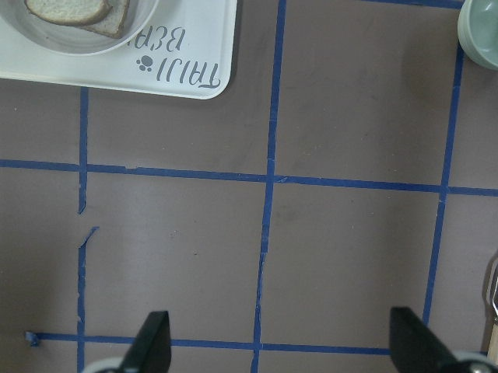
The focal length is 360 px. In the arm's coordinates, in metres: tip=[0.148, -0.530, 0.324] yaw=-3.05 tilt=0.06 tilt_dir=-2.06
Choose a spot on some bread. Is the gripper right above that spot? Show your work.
Bread: at (59, 12)
Going straight down, the gripper lands at: (252, 214)
Offset right in the image ≈ -0.213 m
Offset up in the image ≈ 0.243 m
Image right, in the arm's axes = (cos(yaw), sin(yaw)) = (cos(-3.05), sin(-3.05)) = (-0.996, -0.091)
Image up, in the arm's axes = (-sin(yaw), cos(yaw)) = (0.091, -0.996)
Move = offset right × image right + offset up × image up = -0.213 × (-0.996, -0.091) + 0.243 × (0.091, -0.996) = (0.234, -0.223) m
Goal = tip + move = (0.148, -0.530) + (0.234, -0.223) = (0.382, -0.753) m
Distance to move = √(0.234² + (-0.223)²) = 0.323 m
Lined up (within 0.02 m)? 0.323 ≥ 0.02, so no
